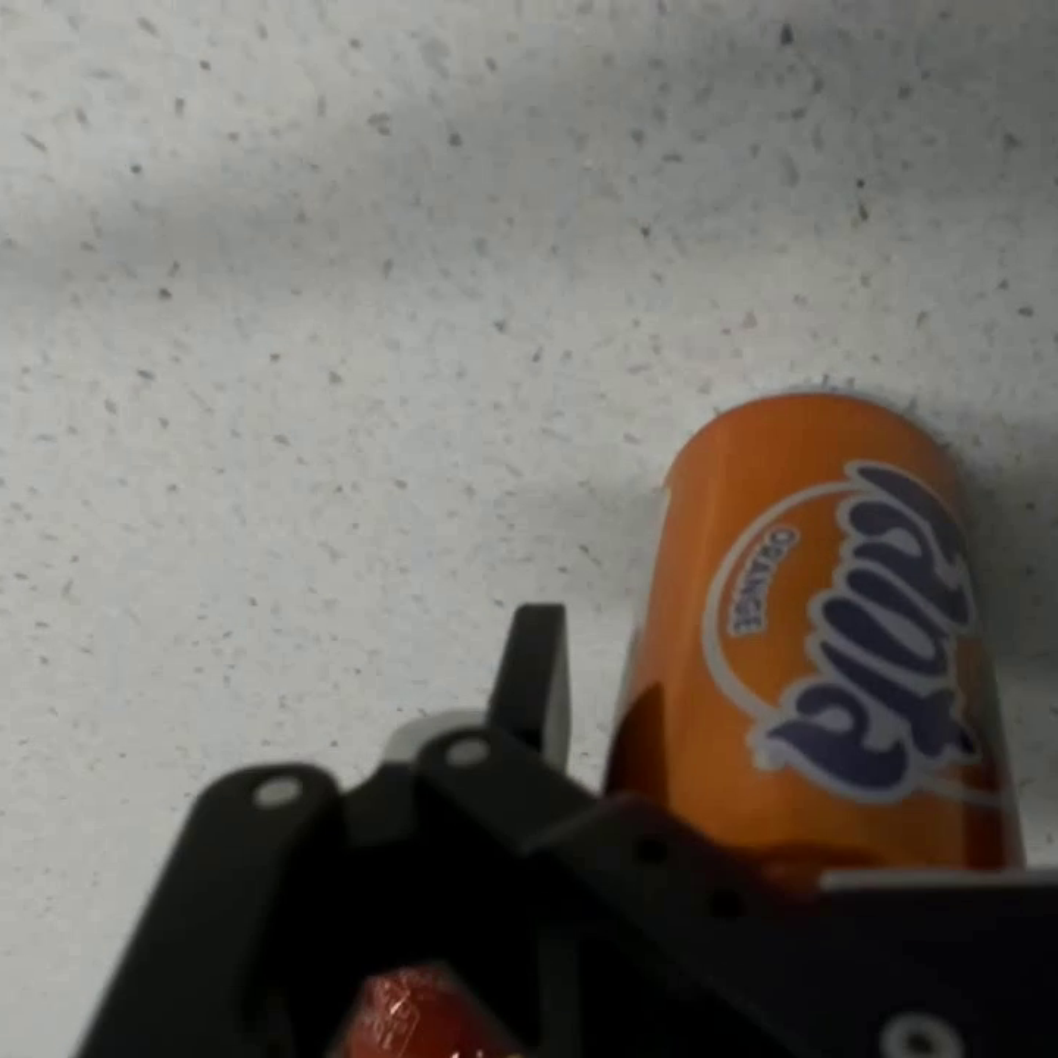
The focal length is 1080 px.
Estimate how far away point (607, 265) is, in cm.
17.4
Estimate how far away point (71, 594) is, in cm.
24.6
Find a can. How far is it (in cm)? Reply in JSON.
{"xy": [810, 725], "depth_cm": 13.0}
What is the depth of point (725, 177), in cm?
16.2
